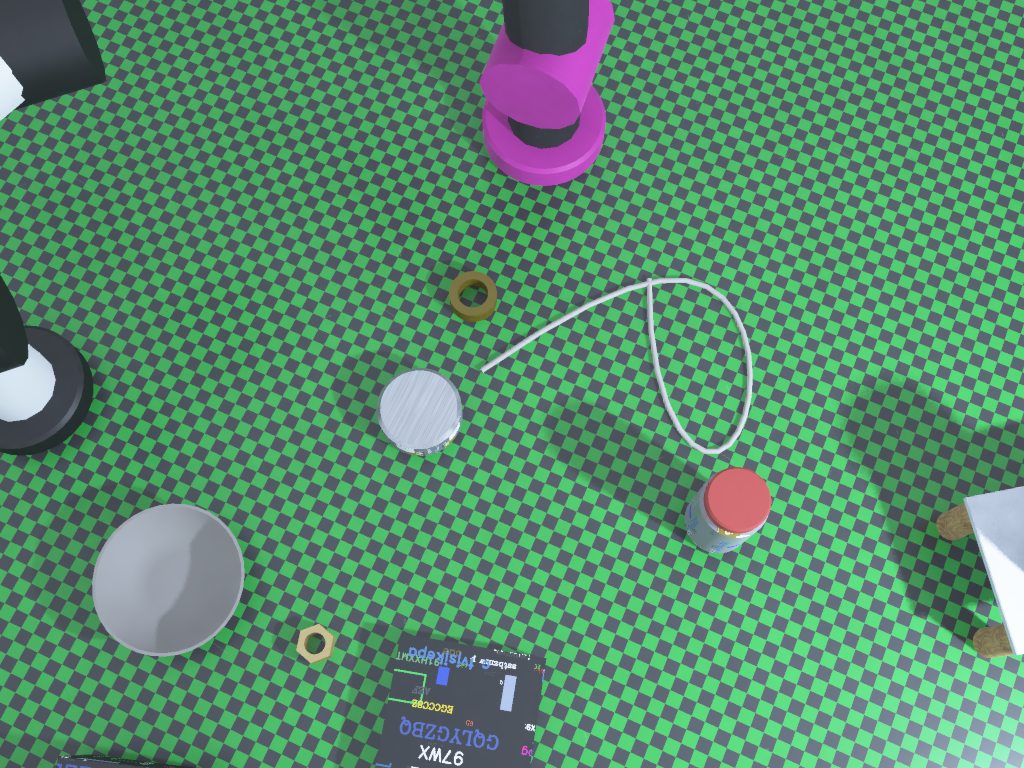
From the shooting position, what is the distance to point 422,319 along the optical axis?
1.17 meters

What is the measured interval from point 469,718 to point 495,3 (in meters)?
0.80

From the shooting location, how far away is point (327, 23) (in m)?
1.27

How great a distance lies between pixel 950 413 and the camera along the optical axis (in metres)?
1.13

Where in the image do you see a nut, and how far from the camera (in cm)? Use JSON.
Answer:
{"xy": [306, 637], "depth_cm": 105.0}

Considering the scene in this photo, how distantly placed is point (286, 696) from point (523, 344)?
16.55 inches

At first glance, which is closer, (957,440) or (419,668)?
(419,668)

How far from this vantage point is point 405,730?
3.329 ft

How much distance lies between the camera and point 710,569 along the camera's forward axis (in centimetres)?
108.6

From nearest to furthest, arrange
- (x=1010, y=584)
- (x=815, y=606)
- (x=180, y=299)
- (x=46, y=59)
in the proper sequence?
1. (x=46, y=59)
2. (x=1010, y=584)
3. (x=815, y=606)
4. (x=180, y=299)

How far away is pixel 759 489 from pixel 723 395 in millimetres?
171

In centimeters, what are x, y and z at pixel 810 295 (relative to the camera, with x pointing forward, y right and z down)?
(117.3, 31.8, -9.4)

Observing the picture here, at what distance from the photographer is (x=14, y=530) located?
1097 millimetres

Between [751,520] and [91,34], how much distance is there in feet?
2.31

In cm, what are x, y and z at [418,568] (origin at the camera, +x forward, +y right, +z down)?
(108.6, -9.2, 18.2)

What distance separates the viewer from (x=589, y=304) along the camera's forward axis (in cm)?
116.4

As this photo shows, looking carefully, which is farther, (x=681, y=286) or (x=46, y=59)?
(x=681, y=286)

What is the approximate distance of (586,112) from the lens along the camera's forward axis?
3.936ft
